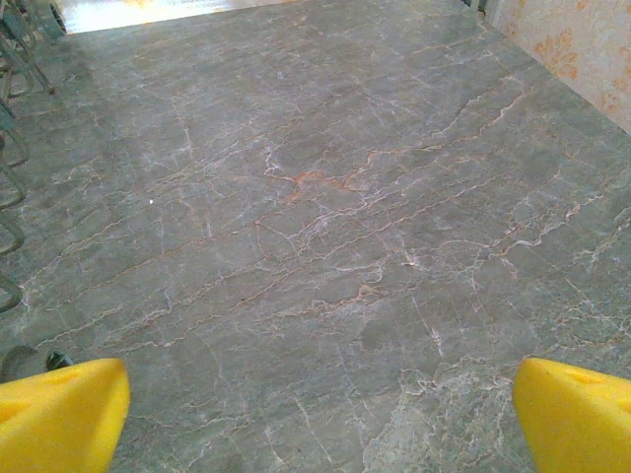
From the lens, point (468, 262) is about 18.7cm away.
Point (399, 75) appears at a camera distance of 29.5cm.
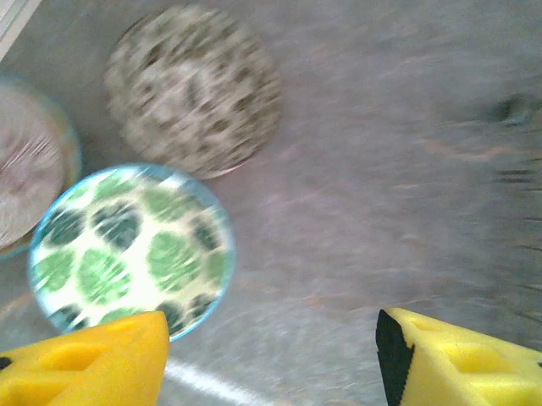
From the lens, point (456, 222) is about 36.5cm away.
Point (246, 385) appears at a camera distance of 31.0cm.
